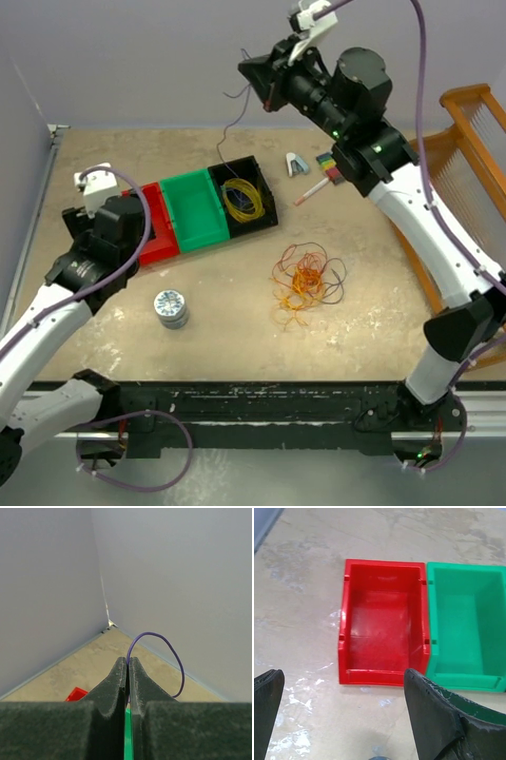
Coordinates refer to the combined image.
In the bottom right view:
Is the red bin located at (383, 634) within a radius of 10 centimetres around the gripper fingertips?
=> No.
